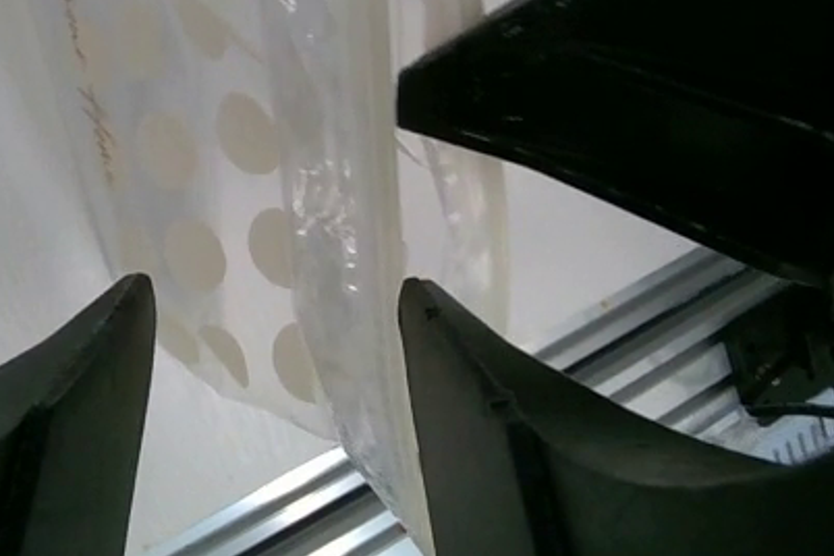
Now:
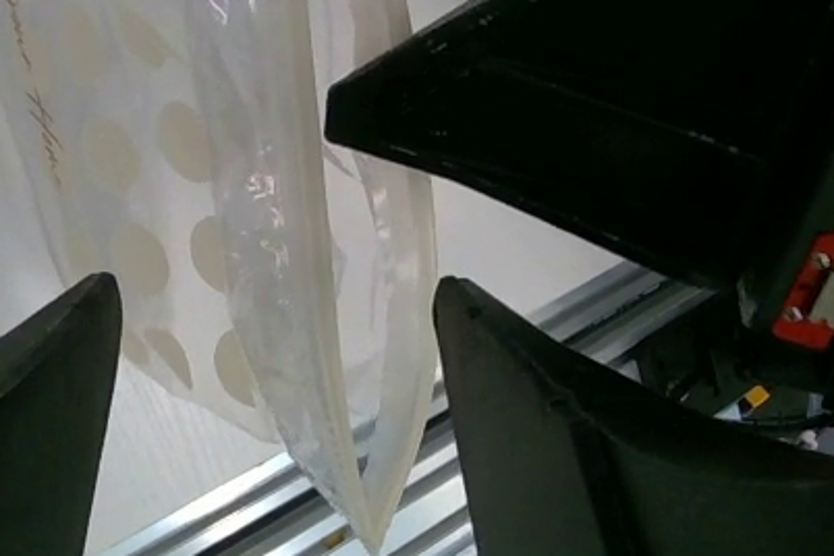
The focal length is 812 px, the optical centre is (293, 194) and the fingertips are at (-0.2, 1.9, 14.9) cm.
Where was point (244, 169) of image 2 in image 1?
[312, 157]
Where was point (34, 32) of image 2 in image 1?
[89, 27]
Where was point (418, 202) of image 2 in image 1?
[490, 189]
